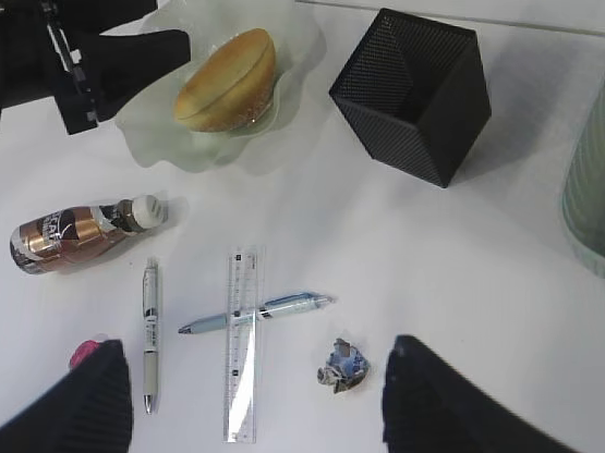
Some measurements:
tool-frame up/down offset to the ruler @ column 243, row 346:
Down by 20 cm
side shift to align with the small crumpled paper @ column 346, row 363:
Right by 7 cm
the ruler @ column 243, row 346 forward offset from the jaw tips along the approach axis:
29 cm
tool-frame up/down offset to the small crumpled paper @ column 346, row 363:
Down by 18 cm
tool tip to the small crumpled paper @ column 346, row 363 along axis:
23 cm
